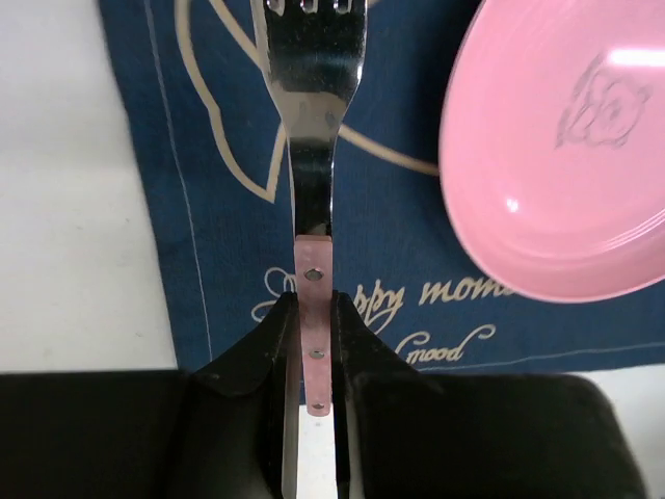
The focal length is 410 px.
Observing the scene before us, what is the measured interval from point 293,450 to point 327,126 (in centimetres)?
7.6

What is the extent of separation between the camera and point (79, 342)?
0.220m

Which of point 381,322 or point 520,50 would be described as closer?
point 520,50

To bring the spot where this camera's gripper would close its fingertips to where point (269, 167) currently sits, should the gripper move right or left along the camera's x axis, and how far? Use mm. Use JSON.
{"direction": "left", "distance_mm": 25}

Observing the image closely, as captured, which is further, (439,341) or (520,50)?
(439,341)

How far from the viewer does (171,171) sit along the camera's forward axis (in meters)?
0.183

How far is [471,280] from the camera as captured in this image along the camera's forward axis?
0.240 m

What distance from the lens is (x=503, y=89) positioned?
0.184m

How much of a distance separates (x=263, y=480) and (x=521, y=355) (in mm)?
252

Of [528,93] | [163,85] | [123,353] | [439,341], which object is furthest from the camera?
[439,341]

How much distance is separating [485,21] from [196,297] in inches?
7.23

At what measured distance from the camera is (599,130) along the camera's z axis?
0.668ft

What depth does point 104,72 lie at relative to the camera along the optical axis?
0.162m

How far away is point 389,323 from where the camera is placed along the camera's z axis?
245 millimetres

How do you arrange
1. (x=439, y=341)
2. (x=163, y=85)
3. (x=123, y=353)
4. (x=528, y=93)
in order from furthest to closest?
1. (x=439, y=341)
2. (x=123, y=353)
3. (x=528, y=93)
4. (x=163, y=85)

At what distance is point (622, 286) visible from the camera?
0.753ft

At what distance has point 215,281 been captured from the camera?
0.699 feet

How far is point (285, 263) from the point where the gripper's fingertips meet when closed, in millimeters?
69

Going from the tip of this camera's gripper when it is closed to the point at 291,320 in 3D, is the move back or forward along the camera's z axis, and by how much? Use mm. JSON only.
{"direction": "back", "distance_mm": 36}

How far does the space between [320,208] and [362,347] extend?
1.66 inches

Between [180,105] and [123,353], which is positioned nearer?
[180,105]

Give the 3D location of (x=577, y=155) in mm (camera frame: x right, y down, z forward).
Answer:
(125, -52, 208)

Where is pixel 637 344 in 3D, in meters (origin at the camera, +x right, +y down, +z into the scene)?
(0.219, 0.065, 0.292)

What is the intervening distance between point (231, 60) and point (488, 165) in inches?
5.06

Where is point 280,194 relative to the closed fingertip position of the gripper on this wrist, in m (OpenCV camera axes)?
(-0.021, -0.045, 0.047)

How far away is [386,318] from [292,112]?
0.169 metres

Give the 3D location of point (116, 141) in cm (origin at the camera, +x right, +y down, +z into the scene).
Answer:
(-9.5, -4.9, 17.5)
